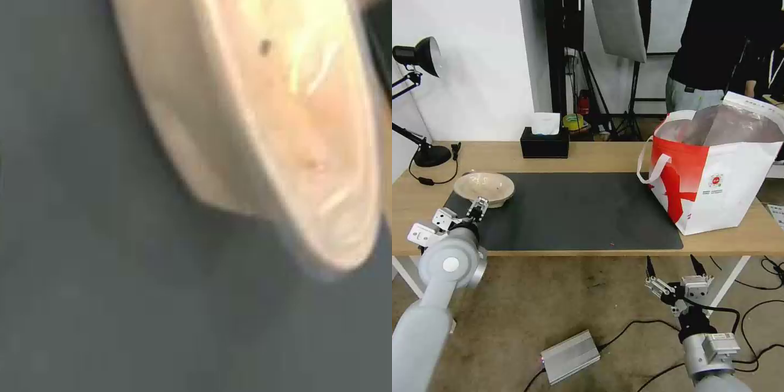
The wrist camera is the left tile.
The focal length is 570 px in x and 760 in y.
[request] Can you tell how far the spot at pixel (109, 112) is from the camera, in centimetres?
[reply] About 24.5 centimetres.
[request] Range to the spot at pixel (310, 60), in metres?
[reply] About 0.299 metres.
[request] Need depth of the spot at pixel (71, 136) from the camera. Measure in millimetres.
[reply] About 226 millimetres.
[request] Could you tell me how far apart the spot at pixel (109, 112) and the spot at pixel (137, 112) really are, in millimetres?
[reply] About 18 millimetres.
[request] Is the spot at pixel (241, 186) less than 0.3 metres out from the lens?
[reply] Yes.
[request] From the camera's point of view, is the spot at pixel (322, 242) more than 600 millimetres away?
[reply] No.
